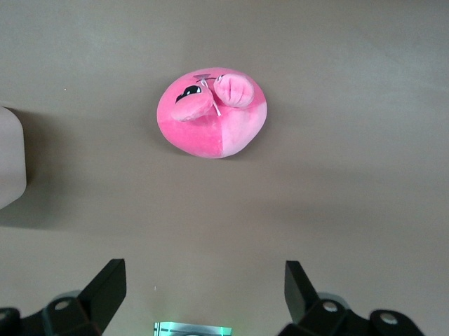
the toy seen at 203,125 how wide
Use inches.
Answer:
7.2 inches or so.
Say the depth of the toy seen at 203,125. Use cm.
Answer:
I'd say 41.1 centimetres.
